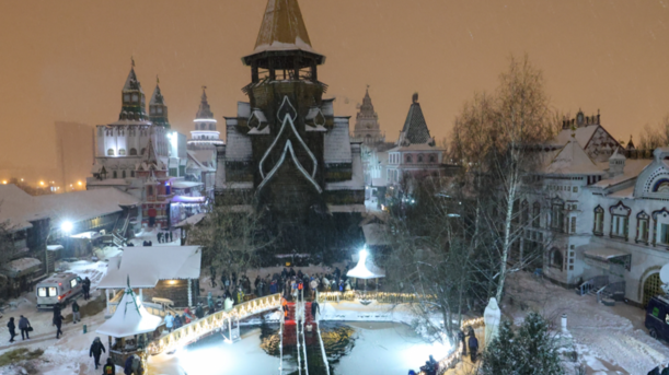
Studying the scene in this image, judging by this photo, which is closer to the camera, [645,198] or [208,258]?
[645,198]

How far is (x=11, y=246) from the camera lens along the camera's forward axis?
875 inches

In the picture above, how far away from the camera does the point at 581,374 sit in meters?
13.1

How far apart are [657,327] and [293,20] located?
89.2 ft

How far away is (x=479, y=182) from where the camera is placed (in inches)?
1022

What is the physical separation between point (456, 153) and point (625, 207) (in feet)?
87.9

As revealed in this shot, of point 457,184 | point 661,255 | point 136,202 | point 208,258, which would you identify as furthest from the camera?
point 136,202

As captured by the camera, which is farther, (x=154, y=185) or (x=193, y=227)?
(x=154, y=185)

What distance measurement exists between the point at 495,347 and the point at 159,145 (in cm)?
6672

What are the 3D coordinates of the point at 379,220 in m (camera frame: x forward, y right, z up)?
(31.20, 3.21, -2.42)

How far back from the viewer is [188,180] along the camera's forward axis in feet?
199

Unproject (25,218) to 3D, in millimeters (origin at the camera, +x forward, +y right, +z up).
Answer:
(27637, -21392, -2115)

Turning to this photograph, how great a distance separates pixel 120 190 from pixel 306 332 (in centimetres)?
4005

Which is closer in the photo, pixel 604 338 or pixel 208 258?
pixel 604 338

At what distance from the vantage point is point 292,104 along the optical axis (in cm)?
2974

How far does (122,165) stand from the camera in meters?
60.1

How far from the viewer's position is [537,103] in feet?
61.6

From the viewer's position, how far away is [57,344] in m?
15.5

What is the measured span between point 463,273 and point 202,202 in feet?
127

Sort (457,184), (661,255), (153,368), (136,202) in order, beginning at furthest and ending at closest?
(136,202), (457,184), (661,255), (153,368)

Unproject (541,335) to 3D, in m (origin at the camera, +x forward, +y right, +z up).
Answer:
(7.87, 3.72, -2.68)

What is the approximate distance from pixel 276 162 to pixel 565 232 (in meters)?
18.1

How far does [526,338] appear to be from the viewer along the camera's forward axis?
7.90m
